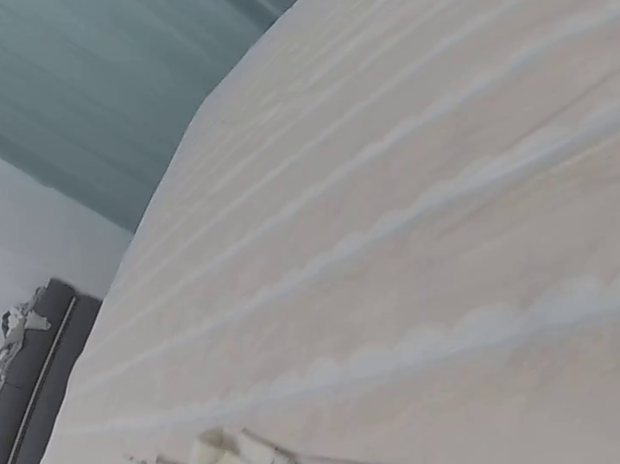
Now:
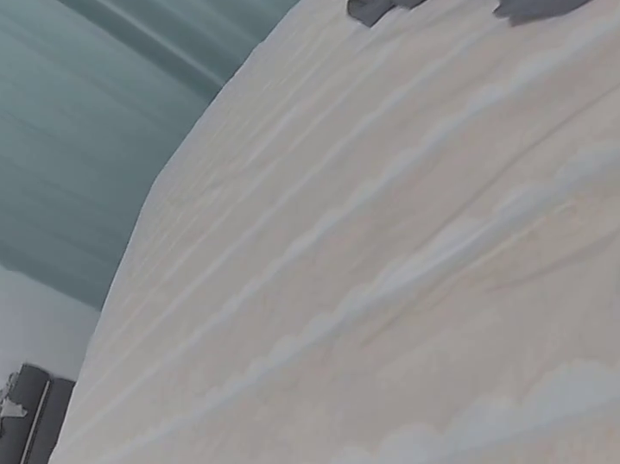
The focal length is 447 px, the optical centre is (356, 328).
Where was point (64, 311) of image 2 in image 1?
[96, 230]
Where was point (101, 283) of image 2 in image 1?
[137, 203]
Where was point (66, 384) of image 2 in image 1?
[92, 301]
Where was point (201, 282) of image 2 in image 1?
[256, 191]
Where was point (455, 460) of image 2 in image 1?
[538, 335]
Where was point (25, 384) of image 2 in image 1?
[51, 298]
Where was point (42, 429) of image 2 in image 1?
[65, 342]
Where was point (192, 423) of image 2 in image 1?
[242, 317]
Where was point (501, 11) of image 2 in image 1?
out of view
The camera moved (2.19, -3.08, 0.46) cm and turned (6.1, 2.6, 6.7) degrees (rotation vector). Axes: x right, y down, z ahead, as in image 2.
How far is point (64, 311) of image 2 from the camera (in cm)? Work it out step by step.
In image 1: (96, 230)
Lens distortion: too large to triangulate
Depth by eye ≈ 218.5 cm
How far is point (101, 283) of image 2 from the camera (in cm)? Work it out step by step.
In image 1: (137, 203)
Lens distortion: too large to triangulate
Depth by eye ≈ 220.0 cm
